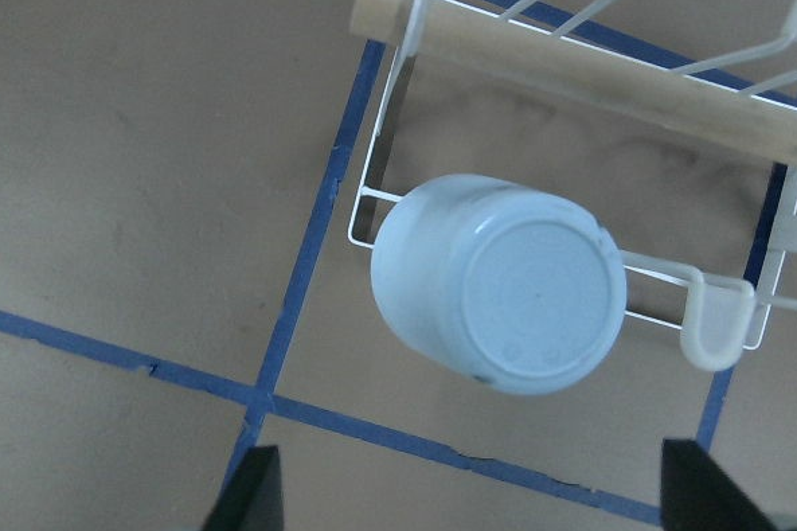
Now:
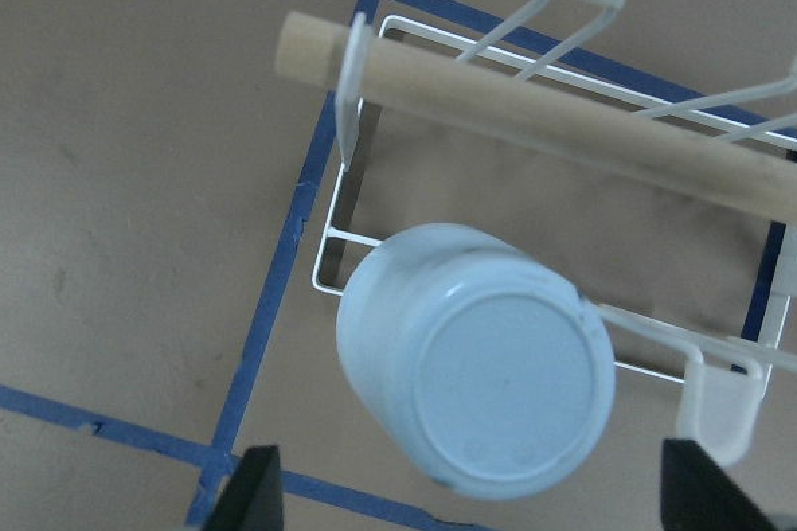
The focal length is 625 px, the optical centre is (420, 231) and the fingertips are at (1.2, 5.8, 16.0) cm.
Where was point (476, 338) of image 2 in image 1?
[513, 257]
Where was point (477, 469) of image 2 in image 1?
[513, 367]
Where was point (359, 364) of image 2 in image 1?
[403, 290]
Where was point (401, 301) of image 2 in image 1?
[447, 227]
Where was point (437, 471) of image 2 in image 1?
[479, 368]
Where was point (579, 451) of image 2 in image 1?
[597, 353]
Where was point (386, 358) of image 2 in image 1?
[435, 274]
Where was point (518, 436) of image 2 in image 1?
[546, 340]
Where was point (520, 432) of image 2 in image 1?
[549, 337]
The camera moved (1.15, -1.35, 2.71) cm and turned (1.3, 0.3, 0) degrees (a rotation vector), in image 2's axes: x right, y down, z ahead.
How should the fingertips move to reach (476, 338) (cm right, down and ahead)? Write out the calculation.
In image 1: (513, 257)
Lens distortion: small
Corrected for the turn = (513, 257) rotated by (-1.3, -0.3, 0) degrees = (510, 271)
Disparity in y = 271 - 338 = -67 px
Pixels from centre = 271 - 231 = 40 px
Depth = (focal length × move down - pixels from centre × move ahead) / disparity = (625 × (-1.35) - 40 × 2.71) / (-67) = (-843.75 - 108.4) / (-67) = -952.15 / (-67) = 14.2 cm
Right of the camera = (x - centre x) × depth / focal length = (476 - 420) × 14.2 / 625 = 1.3 cm
Down from the camera = (y - centre y) × depth / focal length = (338 - 231) × 14.2 / 625 = 2.4 cm
From the fingertips = (right, down, depth) - fingertips = (1.3, 2.4, 14.2) - (1.2, 5.8, 16.0) = (0.1, -3.4, -1.8) cm
Would the fingertips close on that exact spot? no
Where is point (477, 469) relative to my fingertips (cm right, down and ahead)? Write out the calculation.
In image 1: (513, 367)
Lens distortion: small
Corrected for the turn = (513, 367) rotated by (-1.3, -0.3, 0) degrees = (510, 382)
Disparity in y = 382 - 469 = -87 px
Pixels from centre = 382 - 231 = 151 px
Depth = (focal length × move down - pixels from centre × move ahead) / disparity = (625 × (-1.35) - 151 × 2.71) / (-87) = (-843.75 - 409.21) / (-87) = -1252.96 / (-87) = 14.4 cm
Right of the camera = (x - centre x) × depth / focal length = (477 - 420) × 14.4 / 625 = 1.3 cm
Down from the camera = (y - centre y) × depth / focal length = (469 - 231) × 14.4 / 625 = 5.5 cm
From the fingertips = (right, down, depth) - fingertips = (1.3, 5.5, 14.4) - (1.2, 5.8, 16.0) = (0.1, -0.3, -1.6) cm
Would the fingertips close on that exact spot? yes
